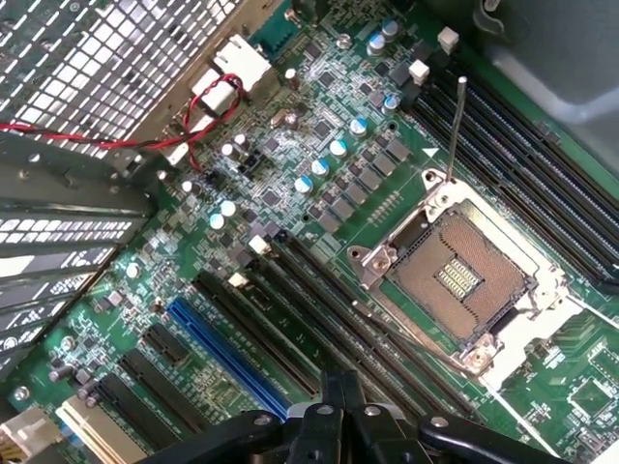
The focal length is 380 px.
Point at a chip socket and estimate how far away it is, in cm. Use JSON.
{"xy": [452, 271], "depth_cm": 19.9}
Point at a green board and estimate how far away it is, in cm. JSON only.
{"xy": [566, 387], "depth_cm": 19.6}
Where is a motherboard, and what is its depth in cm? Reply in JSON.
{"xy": [321, 246], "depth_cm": 20.5}
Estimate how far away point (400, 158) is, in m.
0.194
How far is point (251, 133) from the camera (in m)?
0.207
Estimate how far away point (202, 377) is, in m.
0.213
